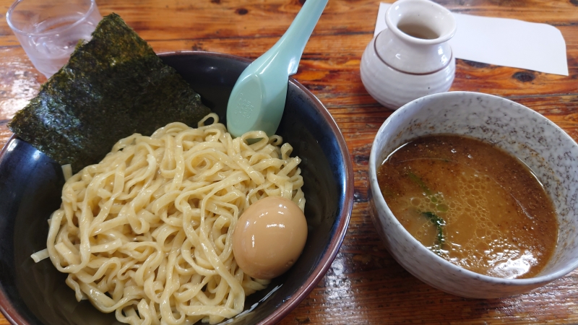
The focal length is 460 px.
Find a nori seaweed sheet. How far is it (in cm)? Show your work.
Pixel: (105, 97)
Opposite edges: (18, 135), (174, 70)
Apparent size = √((174 - 18)² + (135 - 70)²) = 169 px
Physical size ≈ 10.7 cm
Distance = focal length × physical size / apparent size = 460 × 10.7 / 169 = 29.1 cm
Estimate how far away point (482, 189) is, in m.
0.267
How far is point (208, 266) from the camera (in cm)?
26.0
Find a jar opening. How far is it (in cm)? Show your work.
Pixel: (417, 30)
Opposite edges: (397, 24), (438, 36)
Apparent size = √((438 - 397)² + (36 - 24)²) = 43 px
Physical size ≈ 3.1 cm
Distance = focal length × physical size / apparent size = 460 × 3.1 / 43 = 33.2 cm
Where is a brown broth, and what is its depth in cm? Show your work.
Pixel: (471, 204)
Opposite edges: (387, 158), (552, 250)
Apparent size = √((552 - 387)² + (250 - 158)²) = 189 px
Physical size ≈ 10.7 cm
Distance = focal length × physical size / apparent size = 460 × 10.7 / 189 = 26.0 cm
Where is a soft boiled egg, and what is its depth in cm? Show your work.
Pixel: (269, 237)
Opposite edges: (248, 274), (290, 200)
Apparent size = √((290 - 248)² + (274 - 200)²) = 85 px
Physical size ≈ 4.5 cm
Distance = focal length × physical size / apparent size = 460 × 4.5 / 85 = 24.4 cm
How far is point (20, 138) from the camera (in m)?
0.264
